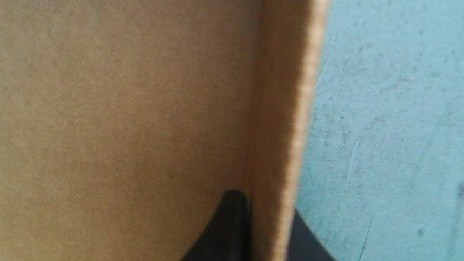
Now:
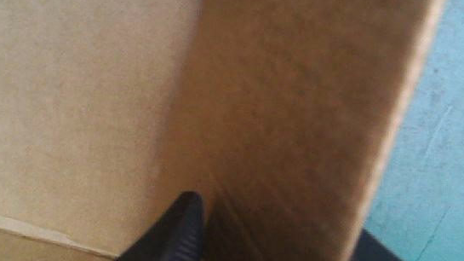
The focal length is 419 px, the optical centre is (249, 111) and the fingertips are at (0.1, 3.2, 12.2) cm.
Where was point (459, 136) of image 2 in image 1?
[368, 163]
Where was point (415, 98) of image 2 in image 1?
[331, 138]
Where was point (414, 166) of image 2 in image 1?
[340, 189]
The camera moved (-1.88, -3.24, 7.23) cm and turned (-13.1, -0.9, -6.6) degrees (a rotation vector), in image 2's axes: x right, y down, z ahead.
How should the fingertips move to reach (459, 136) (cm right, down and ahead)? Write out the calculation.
Same point in image 1: (368, 163)
Lens distortion: small
Without the rotation = (368, 163) rotated by (13.1, 0.9, 6.6) degrees = (373, 81)
Shift in x = 373 - 459 = -86 px
Pixels from centre = 373 - 249 = 124 px
Depth = (focal length · move right - pixels from centre · move ahead) / shift = (419 · (-1.88) - 124 · 7.23) / (-86) = (-787.72 - 896.52) / (-86) = -1684.24 / (-86) = 19.6 cm
Right of the camera = (x - centre x) · depth / focal length = (459 - 249) · 19.6 / 419 = 9.8 cm
Down from the camera = (y - centre y) · depth / focal length = (136 - 111) · 19.6 / 419 = 1.2 cm
Offset = (right, down, depth) - fingertips = (9.8, 1.2, 19.6) - (0.1, 3.2, 12.2) = (9.7, -2.0, 7.4) cm
Would the fingertips close on that exact spot? no
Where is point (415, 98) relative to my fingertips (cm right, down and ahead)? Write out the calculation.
Same point in image 1: (331, 138)
Lens distortion: small
Without the rotation = (331, 138) rotated by (13.1, 0.9, 6.6) degrees = (341, 52)
Shift in x = 341 - 415 = -74 px
Pixels from centre = 341 - 249 = 92 px
Depth = (focal length · move right - pixels from centre · move ahead) / shift = (419 · (-1.88) - 92 · 7.23) / (-74) = (-787.72 - 665.16) / (-74) = -1452.88 / (-74) = 19.6 cm
Right of the camera = (x - centre x) · depth / focal length = (415 - 249) · 19.6 / 419 = 7.8 cm
Down from the camera = (y - centre y) · depth / focal length = (98 - 111) · 19.6 / 419 = -0.6 cm
Offset = (right, down, depth) - fingertips = (7.8, -0.6, 19.6) - (0.1, 3.2, 12.2) = (7.7, -3.8, 7.4) cm
Would the fingertips close on that exact spot? no
